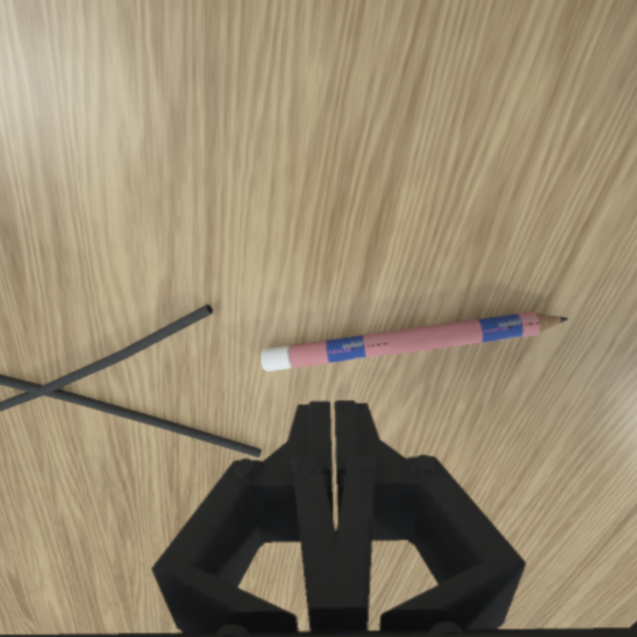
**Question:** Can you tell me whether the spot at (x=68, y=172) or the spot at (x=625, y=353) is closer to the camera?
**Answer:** The spot at (x=68, y=172) is the nearer one.

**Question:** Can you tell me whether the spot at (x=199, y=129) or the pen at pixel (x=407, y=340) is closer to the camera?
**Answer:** The spot at (x=199, y=129) is the nearer one.

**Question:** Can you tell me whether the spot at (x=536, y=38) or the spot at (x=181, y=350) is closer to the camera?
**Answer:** The spot at (x=536, y=38) is the nearer one.

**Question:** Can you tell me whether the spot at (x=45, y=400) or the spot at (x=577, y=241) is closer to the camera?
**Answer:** The spot at (x=577, y=241) is the nearer one.

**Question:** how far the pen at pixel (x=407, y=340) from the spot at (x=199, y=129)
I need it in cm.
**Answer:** It's about 11.0 centimeters.

